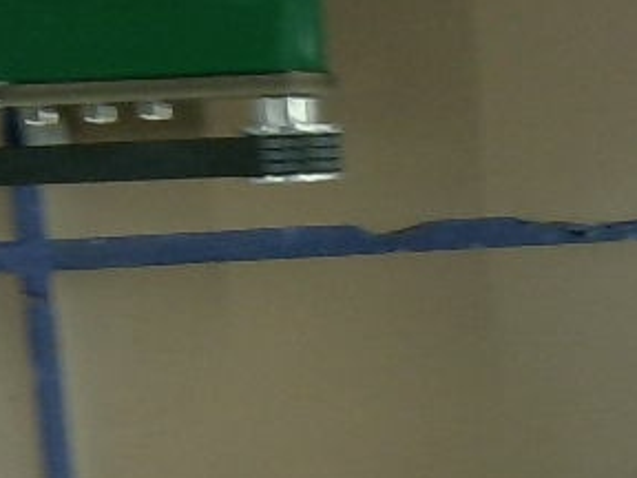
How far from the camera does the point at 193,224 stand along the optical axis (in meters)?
0.352

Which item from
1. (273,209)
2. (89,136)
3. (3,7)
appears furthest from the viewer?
(273,209)

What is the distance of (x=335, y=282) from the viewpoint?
352 mm

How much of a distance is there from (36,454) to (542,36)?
0.225 m

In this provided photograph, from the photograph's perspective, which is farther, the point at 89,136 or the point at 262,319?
the point at 262,319

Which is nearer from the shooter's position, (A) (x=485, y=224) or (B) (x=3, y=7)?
(B) (x=3, y=7)

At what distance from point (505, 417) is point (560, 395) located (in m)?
0.021

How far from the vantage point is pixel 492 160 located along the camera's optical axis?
34.5 cm

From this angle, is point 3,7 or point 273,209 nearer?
point 3,7

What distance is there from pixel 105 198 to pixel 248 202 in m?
0.048

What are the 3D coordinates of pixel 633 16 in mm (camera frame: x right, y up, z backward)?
(106, 75, -338)

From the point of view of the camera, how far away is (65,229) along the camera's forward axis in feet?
1.157

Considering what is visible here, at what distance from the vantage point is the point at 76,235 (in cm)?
35.3

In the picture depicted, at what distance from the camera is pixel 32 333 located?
1.172ft

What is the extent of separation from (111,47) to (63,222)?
3.71 inches

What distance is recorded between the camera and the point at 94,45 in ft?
0.904

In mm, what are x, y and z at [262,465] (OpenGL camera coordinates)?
(-20, -80, -361)

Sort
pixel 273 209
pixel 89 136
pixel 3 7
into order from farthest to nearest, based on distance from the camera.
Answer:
pixel 273 209 > pixel 89 136 > pixel 3 7

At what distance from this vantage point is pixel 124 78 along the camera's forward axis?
0.277 m

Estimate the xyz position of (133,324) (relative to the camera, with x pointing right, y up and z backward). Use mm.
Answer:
(-62, -29, -356)

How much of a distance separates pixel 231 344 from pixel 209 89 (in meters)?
0.109

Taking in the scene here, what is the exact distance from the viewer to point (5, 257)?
1.164 feet

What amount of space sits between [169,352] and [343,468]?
0.240 ft
